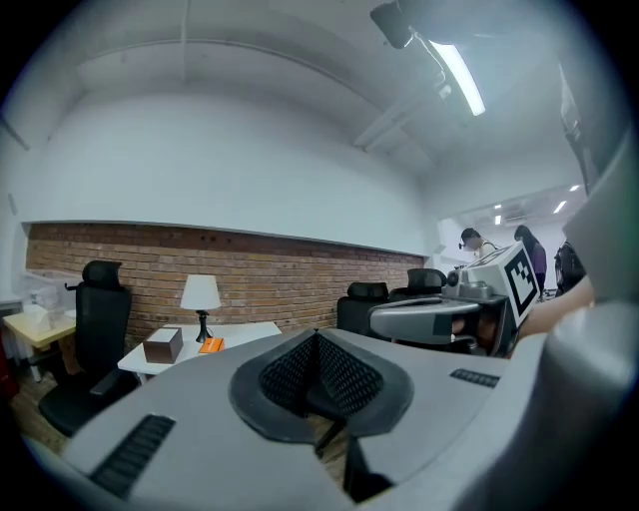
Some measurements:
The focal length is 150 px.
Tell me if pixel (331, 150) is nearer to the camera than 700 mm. No
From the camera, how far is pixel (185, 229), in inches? 35.0 in
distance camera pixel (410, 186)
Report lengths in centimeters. 233.4 cm
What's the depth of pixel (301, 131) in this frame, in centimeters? 130.8 cm
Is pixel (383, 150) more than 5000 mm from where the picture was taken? No
